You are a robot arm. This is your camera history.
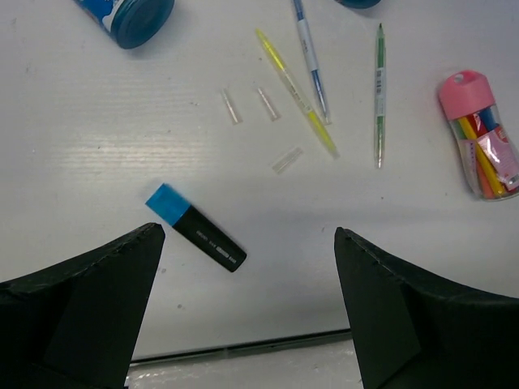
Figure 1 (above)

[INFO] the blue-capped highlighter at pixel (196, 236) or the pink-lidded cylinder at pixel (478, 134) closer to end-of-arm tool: the blue-capped highlighter
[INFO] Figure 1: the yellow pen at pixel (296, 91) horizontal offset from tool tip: 40 mm to the right
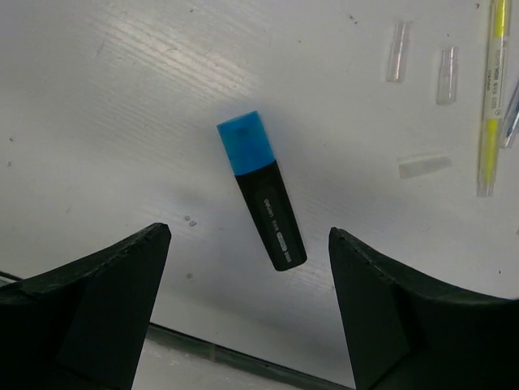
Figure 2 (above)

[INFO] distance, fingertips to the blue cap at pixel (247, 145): 61 mm
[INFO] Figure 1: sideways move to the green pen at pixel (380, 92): 128 mm to the right
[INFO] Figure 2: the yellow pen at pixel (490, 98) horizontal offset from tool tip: 155 mm to the right
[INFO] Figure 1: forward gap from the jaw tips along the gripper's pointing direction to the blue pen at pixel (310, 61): 215 mm
